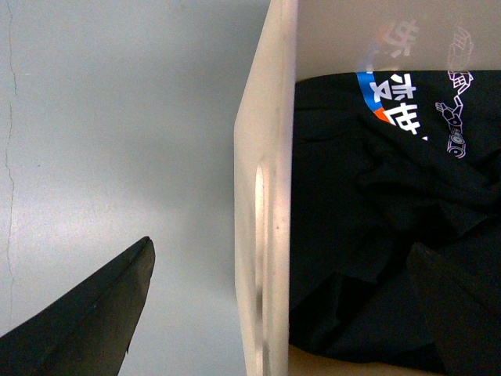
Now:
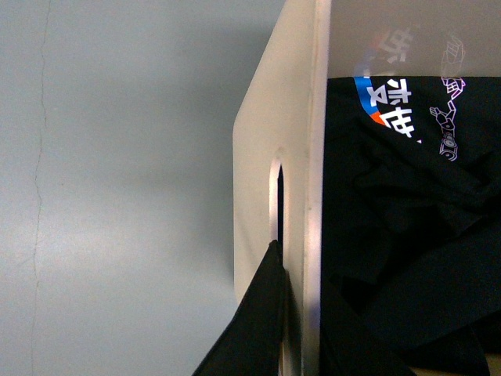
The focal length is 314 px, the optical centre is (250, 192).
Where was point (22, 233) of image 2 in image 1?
out of view
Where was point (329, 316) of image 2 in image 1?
on the gripper
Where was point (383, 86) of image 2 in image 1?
[386, 81]
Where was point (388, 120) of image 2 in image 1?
[393, 116]
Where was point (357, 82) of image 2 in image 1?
[360, 78]
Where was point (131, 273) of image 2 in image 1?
hidden
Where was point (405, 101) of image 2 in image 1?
[410, 96]
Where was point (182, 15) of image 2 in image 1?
out of view
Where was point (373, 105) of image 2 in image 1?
[376, 101]
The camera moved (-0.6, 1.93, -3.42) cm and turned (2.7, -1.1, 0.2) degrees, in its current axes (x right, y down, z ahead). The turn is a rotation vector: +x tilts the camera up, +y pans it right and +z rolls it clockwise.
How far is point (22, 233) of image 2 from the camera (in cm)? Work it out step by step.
Same point in image 1: out of view, so can't triangulate
Depth ≈ 30.4 cm
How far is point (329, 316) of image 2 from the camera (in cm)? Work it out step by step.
Same point in image 1: it moves with the camera, so can't triangulate
Depth ≈ 6.8 cm
